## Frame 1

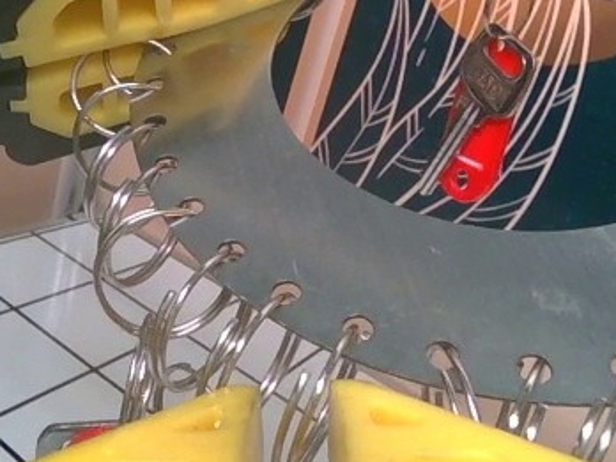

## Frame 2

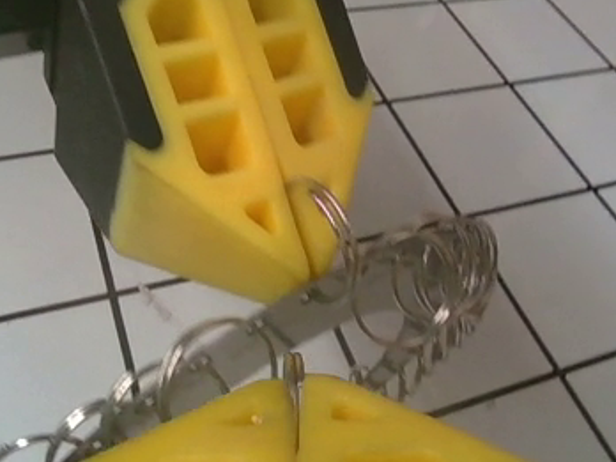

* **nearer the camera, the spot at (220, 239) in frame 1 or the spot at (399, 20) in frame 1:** spot at (220, 239) in frame 1
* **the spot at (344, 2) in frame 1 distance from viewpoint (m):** 0.647
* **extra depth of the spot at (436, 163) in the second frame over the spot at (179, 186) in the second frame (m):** 0.319
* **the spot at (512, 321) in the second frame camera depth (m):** 0.373
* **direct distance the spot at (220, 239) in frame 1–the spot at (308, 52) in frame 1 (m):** 0.595
